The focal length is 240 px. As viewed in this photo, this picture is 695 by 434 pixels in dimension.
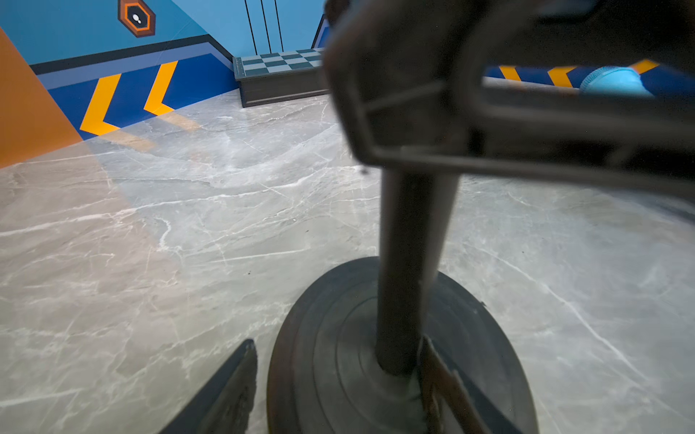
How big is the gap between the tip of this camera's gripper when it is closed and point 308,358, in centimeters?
2.5

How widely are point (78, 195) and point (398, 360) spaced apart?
31.0 centimetres

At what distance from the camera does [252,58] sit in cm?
45.3

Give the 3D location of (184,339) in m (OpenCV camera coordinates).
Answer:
(-0.084, 0.064, 0.131)

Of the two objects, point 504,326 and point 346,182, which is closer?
point 504,326

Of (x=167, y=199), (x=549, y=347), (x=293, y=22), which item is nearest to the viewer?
(x=549, y=347)

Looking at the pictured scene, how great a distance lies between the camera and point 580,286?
0.14 meters

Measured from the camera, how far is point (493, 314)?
0.14 metres

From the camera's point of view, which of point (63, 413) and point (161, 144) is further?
point (161, 144)

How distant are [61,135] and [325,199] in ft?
1.27

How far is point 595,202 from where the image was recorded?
0.647ft

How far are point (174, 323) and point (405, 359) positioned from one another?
0.417 feet

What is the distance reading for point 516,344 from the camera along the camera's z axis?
0.406 ft

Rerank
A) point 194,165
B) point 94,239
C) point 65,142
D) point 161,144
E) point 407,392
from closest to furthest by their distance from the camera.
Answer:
point 407,392, point 94,239, point 194,165, point 161,144, point 65,142

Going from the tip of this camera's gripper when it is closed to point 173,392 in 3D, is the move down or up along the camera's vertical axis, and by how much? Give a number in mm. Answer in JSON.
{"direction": "down", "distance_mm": 29}

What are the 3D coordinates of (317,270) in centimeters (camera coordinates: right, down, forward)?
(-1.5, 3.6, 16.0)

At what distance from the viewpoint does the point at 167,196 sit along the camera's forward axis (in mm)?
223

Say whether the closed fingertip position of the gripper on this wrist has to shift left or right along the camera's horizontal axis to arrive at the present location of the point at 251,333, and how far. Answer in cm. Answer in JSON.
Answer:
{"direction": "left", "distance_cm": 4.9}

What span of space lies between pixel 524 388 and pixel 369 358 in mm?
66

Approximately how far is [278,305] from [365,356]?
0.06m

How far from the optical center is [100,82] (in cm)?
33.6

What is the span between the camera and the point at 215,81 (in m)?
0.45

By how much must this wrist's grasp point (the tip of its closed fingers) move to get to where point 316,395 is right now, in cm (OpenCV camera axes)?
(-1.0, 2.2, 0.7)

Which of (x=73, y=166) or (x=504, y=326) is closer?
(x=504, y=326)

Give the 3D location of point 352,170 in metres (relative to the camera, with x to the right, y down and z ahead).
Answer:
(0.012, -0.040, 0.244)

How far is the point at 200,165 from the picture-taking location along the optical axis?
0.857 ft

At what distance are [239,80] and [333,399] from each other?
0.40 metres
